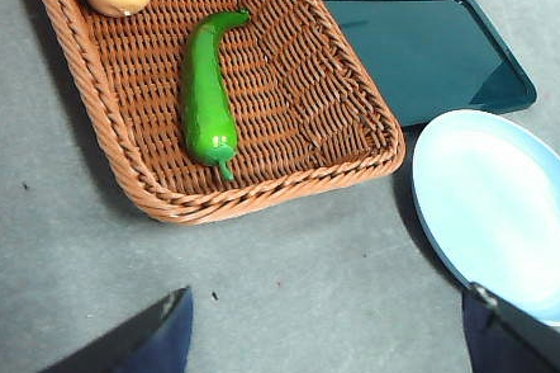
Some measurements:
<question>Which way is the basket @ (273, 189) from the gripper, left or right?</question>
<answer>left</answer>
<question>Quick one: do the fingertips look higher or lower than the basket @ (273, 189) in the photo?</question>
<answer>lower</answer>
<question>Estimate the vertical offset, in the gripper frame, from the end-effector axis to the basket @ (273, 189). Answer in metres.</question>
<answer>0.04 down</answer>
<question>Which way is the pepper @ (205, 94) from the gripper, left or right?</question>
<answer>left</answer>
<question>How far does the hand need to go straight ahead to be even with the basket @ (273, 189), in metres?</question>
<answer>0.18</answer>
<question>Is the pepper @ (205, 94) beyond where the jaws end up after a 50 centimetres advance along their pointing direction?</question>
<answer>no</answer>
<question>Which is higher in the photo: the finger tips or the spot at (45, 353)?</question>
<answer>the finger tips</answer>
